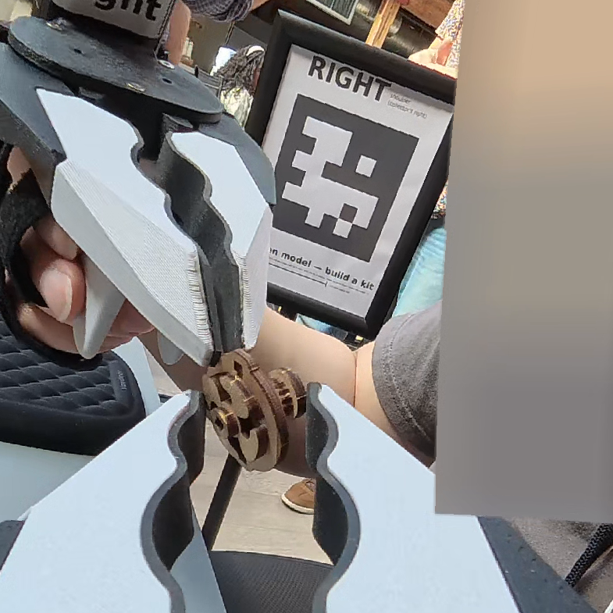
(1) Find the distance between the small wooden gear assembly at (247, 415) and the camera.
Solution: Close to 13.3 centimetres.
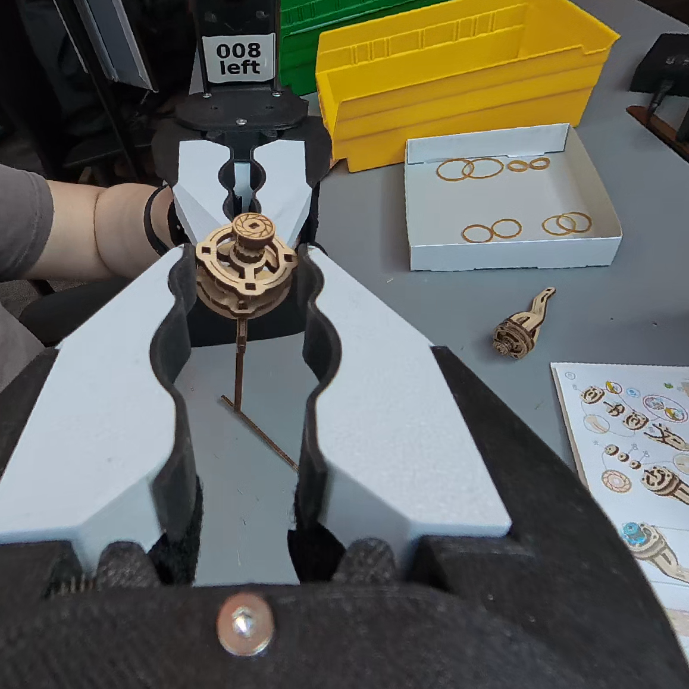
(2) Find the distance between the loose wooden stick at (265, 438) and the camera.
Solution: Close to 38.5 centimetres.
